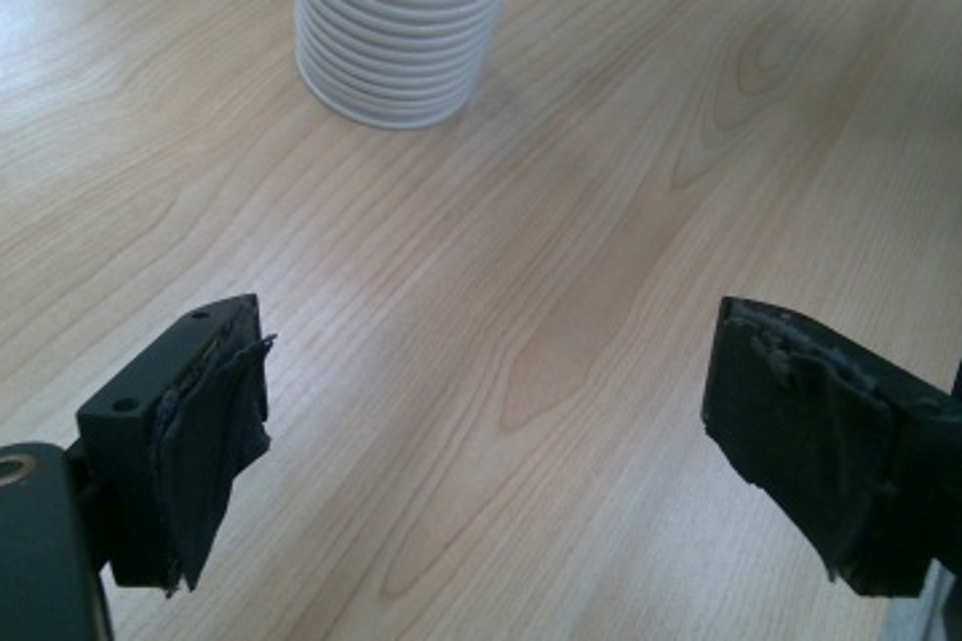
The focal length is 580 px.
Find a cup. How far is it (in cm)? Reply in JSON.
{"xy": [391, 52], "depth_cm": 18.8}
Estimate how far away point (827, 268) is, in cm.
23.1
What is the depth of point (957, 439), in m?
0.052
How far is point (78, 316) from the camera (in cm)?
16.9
